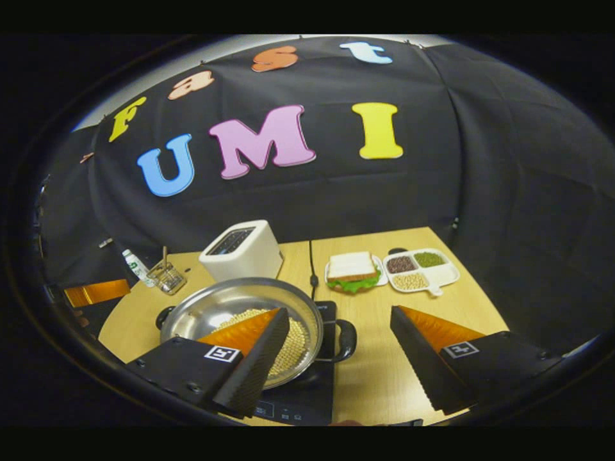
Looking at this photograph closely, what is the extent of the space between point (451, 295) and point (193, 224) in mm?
979

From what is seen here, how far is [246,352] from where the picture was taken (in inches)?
3.01

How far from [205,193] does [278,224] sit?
1.168 ft

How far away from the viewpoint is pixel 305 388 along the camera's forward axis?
0.17 m

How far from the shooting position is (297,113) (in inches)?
20.66

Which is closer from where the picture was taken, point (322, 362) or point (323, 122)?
point (322, 362)

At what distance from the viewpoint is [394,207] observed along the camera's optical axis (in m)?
0.69

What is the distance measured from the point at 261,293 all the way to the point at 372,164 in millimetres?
566

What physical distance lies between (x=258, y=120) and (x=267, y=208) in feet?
1.27

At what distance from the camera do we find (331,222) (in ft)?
2.41

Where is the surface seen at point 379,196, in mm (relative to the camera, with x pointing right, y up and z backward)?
(258, 143, -666)

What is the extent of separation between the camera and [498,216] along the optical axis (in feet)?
1.49

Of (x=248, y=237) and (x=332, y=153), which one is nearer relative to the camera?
(x=248, y=237)

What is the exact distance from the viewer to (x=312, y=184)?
0.66m

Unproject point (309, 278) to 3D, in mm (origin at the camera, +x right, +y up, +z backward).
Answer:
(4, -130, -458)

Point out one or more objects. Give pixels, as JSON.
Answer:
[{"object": "pot", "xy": [243, 314]}, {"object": "induction cooktop", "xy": [303, 397]}]

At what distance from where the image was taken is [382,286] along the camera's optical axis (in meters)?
0.37

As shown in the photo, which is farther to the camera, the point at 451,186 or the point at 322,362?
the point at 451,186
